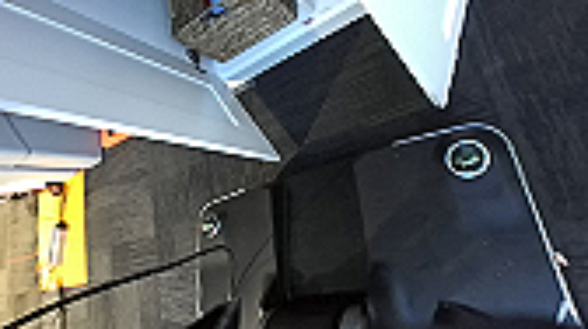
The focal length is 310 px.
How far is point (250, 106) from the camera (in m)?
1.05
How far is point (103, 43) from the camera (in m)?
0.68
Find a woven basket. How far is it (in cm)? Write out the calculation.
Location: (232, 22)
Edges: (173, 31), (278, 31)
Size in pixels = 278 - 173 = 105 px
Actual size: about 29.6 cm
Distance from the camera = focal length * actual size / size in pixels = 310 * 29.6 / 105 = 87.4 cm
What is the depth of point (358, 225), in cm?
55.4
